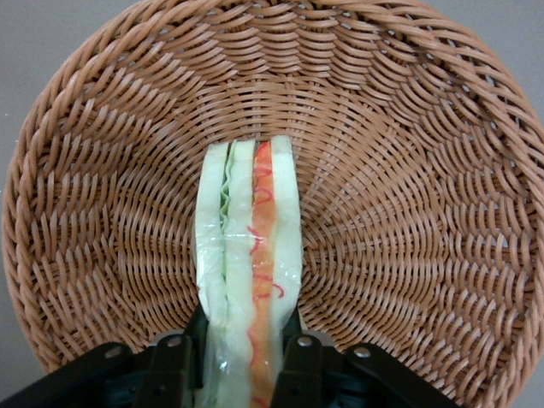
- Work out how far the sandwich @ (251, 257) is from the camera's viewpoint. [inches] A rough figure will do. Reply in plain English.
- The distance between the lens and the sandwich @ (251, 257) is 5 inches.
- which is nearer, the point at (274, 286) or the basket @ (409, 170)
Reply in plain English.
- In the depth comparison of the point at (274, 286) and the basket @ (409, 170), the closer one is the point at (274, 286).
- Say whether the point at (327, 347) is located less than 10 inches from the camera that shot this.
- yes
- Which one's further back, the point at (458, 276) or the point at (63, 76)? Reply in plain English.
- Comparing the point at (458, 276) with the point at (63, 76), the object at greater depth is the point at (458, 276).
- Can you tell if the point at (106, 333) is closer to the camera than the point at (467, 45)?
- no
- I'd like the distance from the camera to the point at (335, 269). [inches] A rough figure will do. Reply in plain English.
- Looking through the camera, the point at (335, 269) is about 9 inches away.
- Measure the straight-line distance from the sandwich @ (251, 257) to the basket @ (409, 170). [inches] A rough figure will do. Reply in plain English.
- A string stretched from the sandwich @ (251, 257) to the basket @ (409, 170) would measure 5 inches.
- Distance of the point at (63, 76) relative to the point at (467, 45), in inches? A rough figure will do. Reply in plain English.
- Taking depth into account, the point at (467, 45) and the point at (63, 76) are 7 inches apart.
